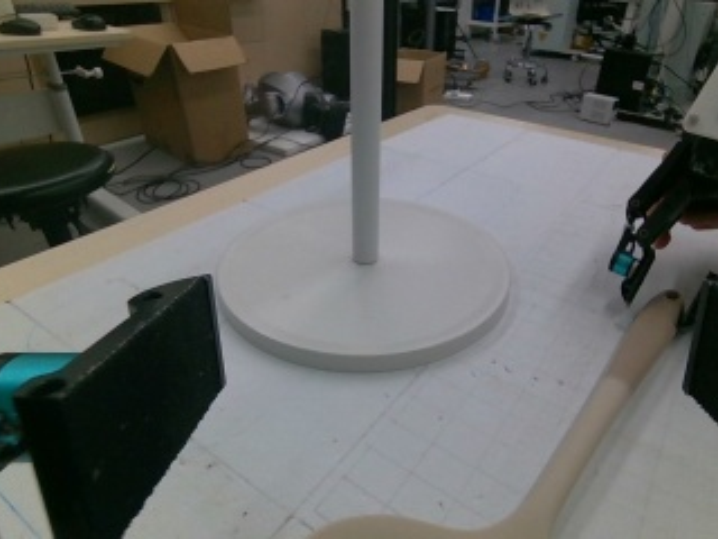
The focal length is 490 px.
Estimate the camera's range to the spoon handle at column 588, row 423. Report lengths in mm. 237 millimeters
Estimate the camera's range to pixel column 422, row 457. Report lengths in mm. 224 millimeters
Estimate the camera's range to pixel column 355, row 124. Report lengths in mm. 299 millimeters
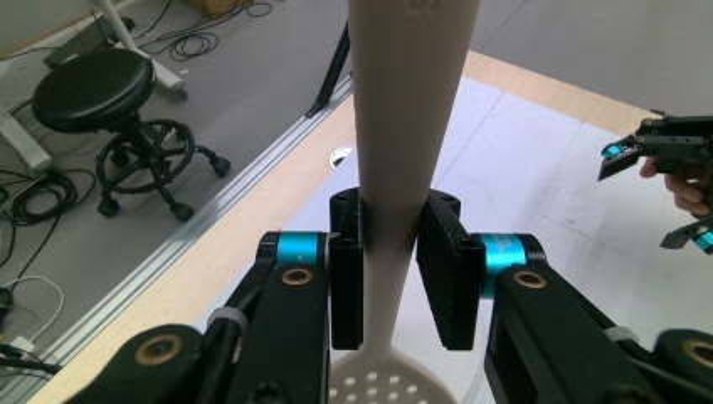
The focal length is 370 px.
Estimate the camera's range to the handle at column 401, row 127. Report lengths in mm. 73 millimeters
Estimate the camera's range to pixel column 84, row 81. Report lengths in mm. 958 millimeters
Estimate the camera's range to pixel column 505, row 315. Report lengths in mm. 66 millimeters
